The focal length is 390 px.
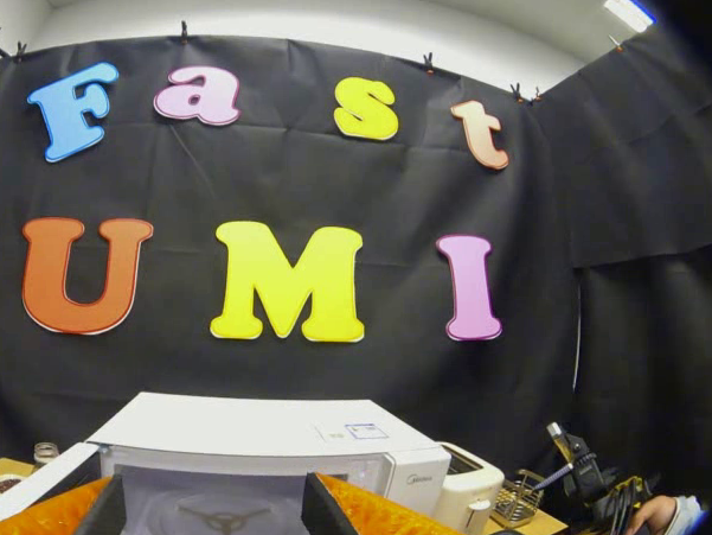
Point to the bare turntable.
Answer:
[222,520]

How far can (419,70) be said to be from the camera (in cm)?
108.2

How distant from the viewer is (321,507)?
4.58 inches

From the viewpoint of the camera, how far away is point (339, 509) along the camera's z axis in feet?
0.36

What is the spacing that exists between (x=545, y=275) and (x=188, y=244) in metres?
0.93

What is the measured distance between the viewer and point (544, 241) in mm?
1013

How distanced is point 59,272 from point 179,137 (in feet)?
1.47

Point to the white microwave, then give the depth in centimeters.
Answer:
(242, 430), 38.4 centimeters

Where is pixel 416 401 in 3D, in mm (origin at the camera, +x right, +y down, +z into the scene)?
(155, 333, 815)

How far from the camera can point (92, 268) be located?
636 mm

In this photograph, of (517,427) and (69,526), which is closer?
(69,526)

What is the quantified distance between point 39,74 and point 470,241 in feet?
4.15

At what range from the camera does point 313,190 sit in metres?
0.85

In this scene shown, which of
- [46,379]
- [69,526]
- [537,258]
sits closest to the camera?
[69,526]

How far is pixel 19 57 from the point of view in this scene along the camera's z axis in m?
0.63

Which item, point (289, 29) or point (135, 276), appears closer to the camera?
point (135, 276)

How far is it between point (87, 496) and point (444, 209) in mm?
964

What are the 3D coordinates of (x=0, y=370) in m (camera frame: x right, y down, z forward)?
(-0.718, 0.231, 0.496)

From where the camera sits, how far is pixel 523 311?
3.106 ft
